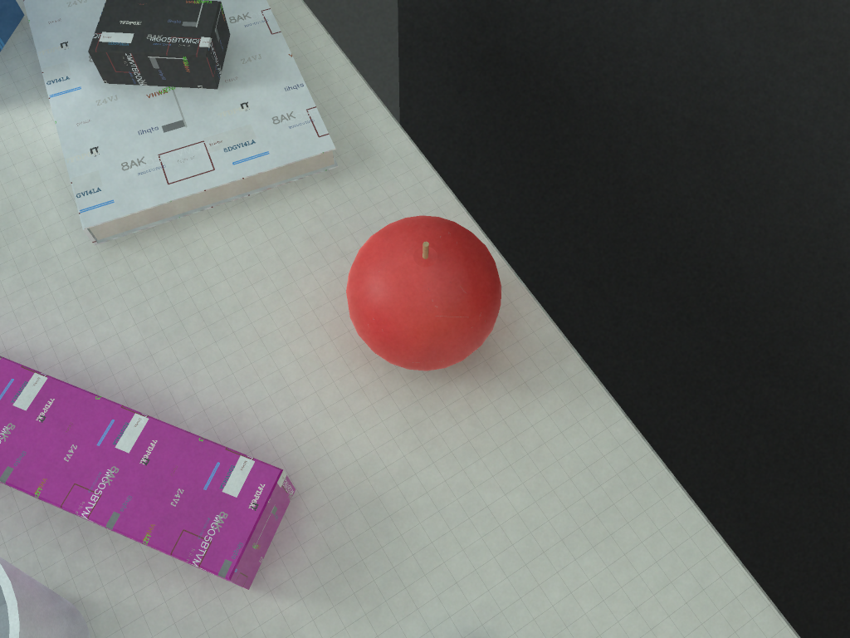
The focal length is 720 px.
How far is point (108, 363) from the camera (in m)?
0.36
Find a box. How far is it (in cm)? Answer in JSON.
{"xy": [161, 43], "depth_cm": 39.6}
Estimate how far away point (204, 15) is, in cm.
40.6
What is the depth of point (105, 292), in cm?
37.4
